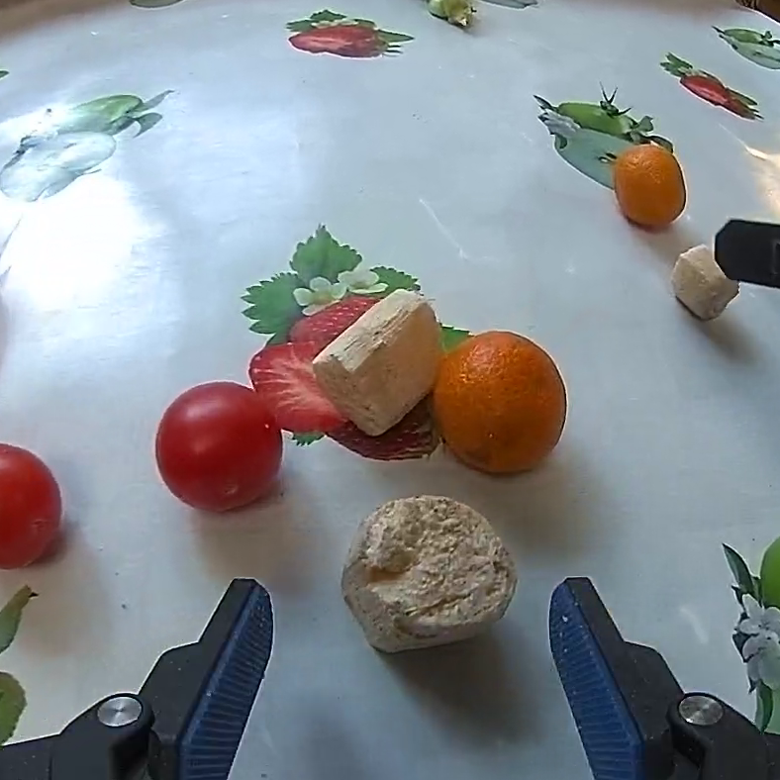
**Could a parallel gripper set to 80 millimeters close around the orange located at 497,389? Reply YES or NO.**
YES

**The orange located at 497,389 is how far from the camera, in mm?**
146 millimeters

